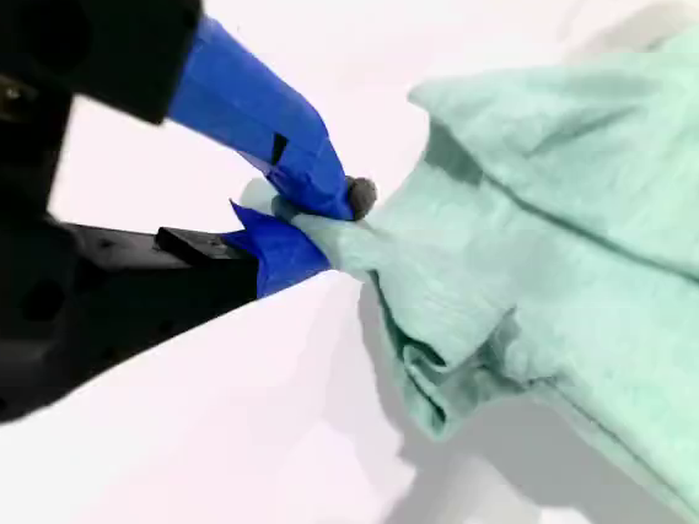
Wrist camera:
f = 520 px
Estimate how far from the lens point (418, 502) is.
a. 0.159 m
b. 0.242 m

a

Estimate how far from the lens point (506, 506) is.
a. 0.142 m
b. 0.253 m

a

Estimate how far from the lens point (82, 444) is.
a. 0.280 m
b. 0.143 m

a

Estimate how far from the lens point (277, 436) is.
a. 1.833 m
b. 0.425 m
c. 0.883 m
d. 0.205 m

d

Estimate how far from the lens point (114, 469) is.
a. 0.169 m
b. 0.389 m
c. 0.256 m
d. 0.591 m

c

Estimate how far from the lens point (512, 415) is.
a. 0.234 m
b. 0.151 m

b

